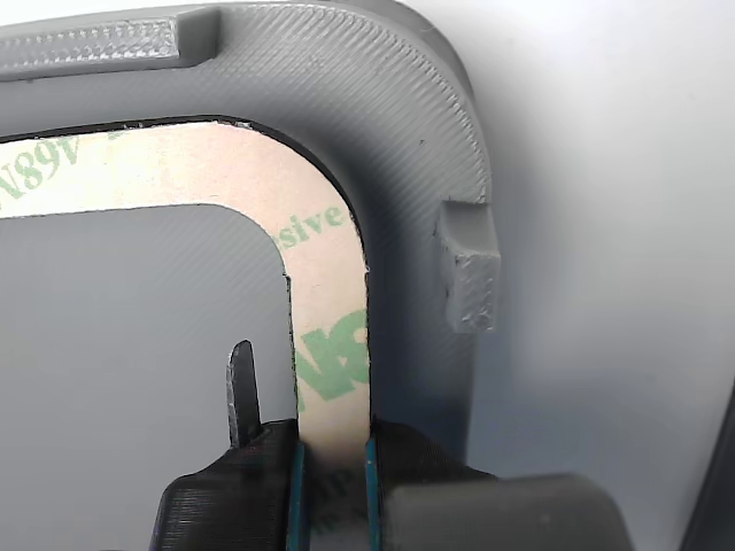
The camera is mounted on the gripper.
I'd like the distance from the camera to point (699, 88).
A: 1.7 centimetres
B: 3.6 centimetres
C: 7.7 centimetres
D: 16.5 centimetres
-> D
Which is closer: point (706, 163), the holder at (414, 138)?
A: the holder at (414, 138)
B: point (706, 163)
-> A
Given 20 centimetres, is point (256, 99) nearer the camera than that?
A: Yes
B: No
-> A
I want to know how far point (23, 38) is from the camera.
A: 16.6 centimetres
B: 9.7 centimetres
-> B
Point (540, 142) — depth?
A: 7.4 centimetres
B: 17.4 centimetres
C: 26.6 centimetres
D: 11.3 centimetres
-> B
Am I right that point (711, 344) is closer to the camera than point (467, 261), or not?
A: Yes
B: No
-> B
